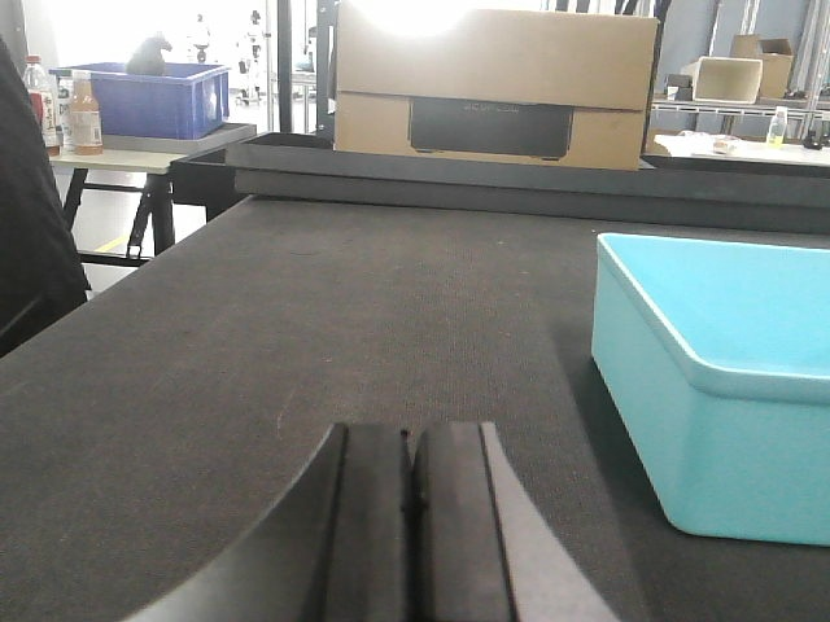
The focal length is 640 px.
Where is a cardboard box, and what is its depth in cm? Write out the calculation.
Pixel: (520, 87)
Edges: (337, 75), (647, 94)
Size in the image = √((647 - 337)² + (94 - 75)²) = 311 px
True size ≈ 44.9 cm
Depth = focal length · true size / size in the image = 640 · 44.9 / 311 = 92.4 cm
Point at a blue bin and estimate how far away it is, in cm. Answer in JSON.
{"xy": [754, 447], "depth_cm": 30.8}
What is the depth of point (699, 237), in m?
0.891
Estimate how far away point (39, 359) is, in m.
0.478
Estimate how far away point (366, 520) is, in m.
0.084
